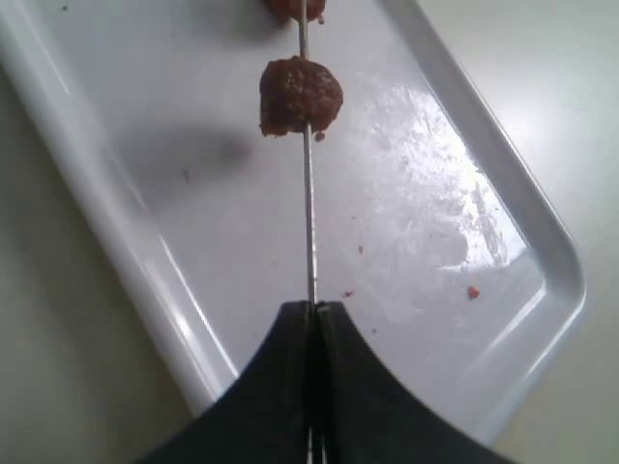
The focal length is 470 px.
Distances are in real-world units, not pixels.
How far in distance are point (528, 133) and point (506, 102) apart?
0.84 inches

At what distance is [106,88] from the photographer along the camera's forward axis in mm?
155

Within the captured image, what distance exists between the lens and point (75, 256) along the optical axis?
13.4 cm

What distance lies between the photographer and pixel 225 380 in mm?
135

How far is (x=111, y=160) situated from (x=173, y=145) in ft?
0.070

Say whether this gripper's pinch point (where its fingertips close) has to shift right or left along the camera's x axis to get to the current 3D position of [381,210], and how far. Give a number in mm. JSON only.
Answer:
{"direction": "right", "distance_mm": 28}

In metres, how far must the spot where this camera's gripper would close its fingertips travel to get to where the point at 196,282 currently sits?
0.045

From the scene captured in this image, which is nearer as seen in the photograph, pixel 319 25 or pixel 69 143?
pixel 69 143

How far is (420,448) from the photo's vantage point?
0.061 metres

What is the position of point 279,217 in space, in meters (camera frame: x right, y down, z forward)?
(-0.010, 0.003, 0.168)

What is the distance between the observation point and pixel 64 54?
15.2 centimetres

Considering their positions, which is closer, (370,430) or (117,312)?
(370,430)

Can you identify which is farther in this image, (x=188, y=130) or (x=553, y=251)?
(x=553, y=251)

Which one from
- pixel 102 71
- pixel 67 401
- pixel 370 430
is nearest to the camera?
pixel 370 430

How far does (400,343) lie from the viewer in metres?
0.174

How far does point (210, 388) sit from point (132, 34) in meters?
0.120

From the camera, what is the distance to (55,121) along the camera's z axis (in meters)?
0.136

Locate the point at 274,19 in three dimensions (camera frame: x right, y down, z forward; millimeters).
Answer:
(-14, -81, 202)

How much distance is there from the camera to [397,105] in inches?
8.70

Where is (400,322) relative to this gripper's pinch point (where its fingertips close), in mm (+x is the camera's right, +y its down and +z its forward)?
(33, 10, 58)

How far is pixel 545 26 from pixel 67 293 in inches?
13.27

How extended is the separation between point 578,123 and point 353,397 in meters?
0.292

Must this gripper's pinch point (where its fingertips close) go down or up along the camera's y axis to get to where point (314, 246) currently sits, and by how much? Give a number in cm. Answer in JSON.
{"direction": "up", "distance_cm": 1.9}

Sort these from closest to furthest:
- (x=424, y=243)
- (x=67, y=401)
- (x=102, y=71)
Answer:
(x=67, y=401)
(x=102, y=71)
(x=424, y=243)

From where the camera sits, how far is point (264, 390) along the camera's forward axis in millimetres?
77

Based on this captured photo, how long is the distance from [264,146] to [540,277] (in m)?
0.146

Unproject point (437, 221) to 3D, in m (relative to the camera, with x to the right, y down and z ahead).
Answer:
(0.056, 0.005, 0.206)
